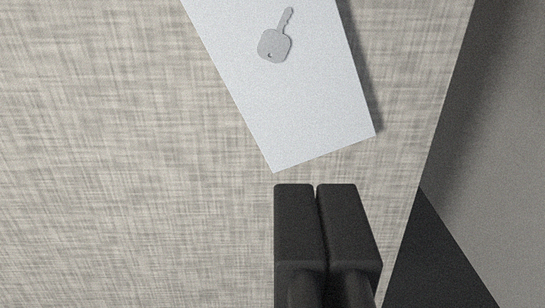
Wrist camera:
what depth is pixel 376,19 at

about 29.1 cm

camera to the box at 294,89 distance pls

about 30.0 cm

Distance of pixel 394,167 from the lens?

about 37.5 cm

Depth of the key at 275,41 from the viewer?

about 27.5 cm

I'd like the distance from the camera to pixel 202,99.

about 32.7 cm

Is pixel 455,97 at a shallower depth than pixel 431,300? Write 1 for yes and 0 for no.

1

